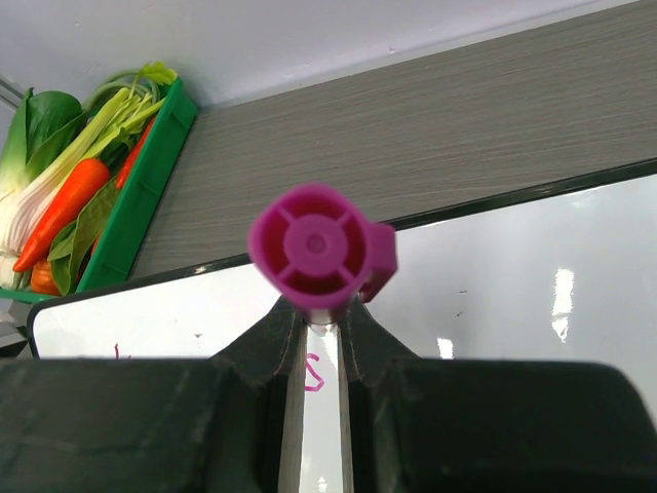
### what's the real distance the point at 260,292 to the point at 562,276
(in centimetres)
13.9 centimetres.

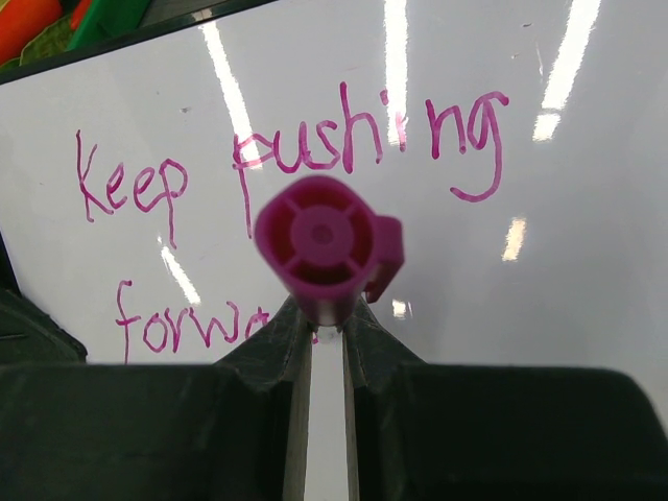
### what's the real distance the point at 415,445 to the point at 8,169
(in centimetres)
28.9 centimetres.

